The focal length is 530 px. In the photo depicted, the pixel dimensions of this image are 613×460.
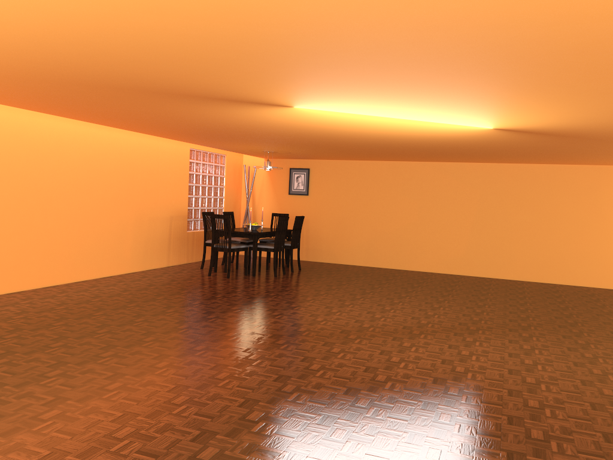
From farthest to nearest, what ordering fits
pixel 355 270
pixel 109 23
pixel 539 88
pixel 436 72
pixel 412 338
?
pixel 355 270 > pixel 412 338 > pixel 539 88 > pixel 436 72 > pixel 109 23

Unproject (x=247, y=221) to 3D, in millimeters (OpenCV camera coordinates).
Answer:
(-1044, -154, 9402)

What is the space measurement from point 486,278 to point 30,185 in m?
6.14

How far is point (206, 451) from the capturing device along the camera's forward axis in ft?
7.10

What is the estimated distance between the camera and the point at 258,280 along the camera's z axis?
6646 millimetres

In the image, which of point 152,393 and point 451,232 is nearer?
point 152,393

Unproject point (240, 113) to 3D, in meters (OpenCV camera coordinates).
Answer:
(-0.53, -0.95, 4.32)

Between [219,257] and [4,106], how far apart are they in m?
4.42

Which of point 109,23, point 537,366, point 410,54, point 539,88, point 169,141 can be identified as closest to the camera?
point 109,23

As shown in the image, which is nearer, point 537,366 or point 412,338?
point 537,366

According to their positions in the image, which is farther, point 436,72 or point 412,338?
point 412,338

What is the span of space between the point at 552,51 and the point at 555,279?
243 inches

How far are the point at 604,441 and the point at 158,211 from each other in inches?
236

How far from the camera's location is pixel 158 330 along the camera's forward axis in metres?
4.01

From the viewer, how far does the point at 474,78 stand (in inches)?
109

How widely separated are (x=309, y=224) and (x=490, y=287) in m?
3.19

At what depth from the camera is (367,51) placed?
236cm

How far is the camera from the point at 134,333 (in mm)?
3892

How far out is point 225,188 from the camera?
350 inches

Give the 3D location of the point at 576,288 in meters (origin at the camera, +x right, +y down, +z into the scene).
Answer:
(3.72, 0.80, 7.31)

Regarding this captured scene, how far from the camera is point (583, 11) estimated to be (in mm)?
1774

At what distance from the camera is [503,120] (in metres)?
4.05

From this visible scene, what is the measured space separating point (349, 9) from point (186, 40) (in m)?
0.83
